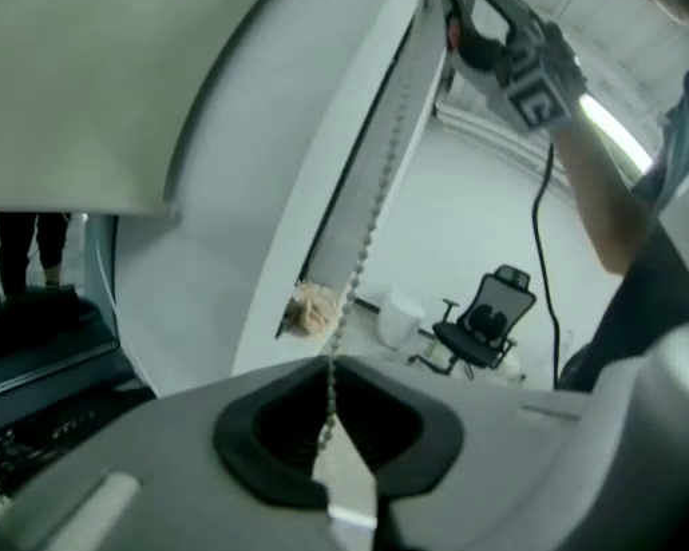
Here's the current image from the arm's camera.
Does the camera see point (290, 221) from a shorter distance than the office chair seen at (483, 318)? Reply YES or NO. YES
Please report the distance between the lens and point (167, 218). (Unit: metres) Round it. 0.18
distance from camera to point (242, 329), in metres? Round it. 0.19
